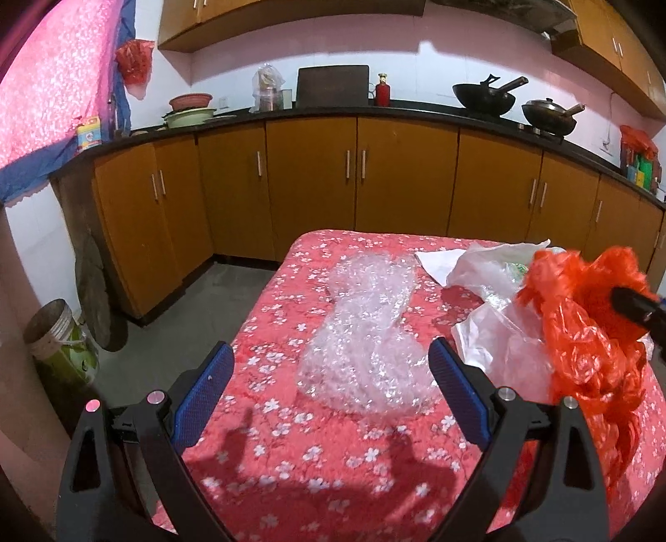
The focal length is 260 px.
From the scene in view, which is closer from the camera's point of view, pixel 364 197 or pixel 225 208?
pixel 364 197

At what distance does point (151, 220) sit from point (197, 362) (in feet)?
1.934

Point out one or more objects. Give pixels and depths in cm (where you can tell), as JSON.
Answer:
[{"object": "clear bubble wrap sheet", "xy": [366, 329]}, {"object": "red flowered cloth", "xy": [291, 438], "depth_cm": 14.4}]

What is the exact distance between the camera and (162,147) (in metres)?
0.793

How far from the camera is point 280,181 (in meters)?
0.999

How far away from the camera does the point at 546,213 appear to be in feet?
2.524

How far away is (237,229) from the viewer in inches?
46.14

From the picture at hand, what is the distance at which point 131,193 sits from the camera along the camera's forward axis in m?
0.704

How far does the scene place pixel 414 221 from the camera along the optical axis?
953 mm

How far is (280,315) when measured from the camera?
256mm

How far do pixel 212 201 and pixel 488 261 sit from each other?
1.217 m

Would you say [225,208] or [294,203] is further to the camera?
[225,208]

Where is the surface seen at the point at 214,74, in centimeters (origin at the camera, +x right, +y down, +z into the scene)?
(-82.6, -138.0, 126.1)

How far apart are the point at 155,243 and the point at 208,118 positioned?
938 mm

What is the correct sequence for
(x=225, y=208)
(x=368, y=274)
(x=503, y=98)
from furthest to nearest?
(x=225, y=208) > (x=503, y=98) > (x=368, y=274)

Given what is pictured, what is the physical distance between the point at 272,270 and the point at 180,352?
0.627 m

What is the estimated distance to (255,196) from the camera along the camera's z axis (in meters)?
1.061

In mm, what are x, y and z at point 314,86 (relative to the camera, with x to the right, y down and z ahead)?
(-102, -1034, 1173)
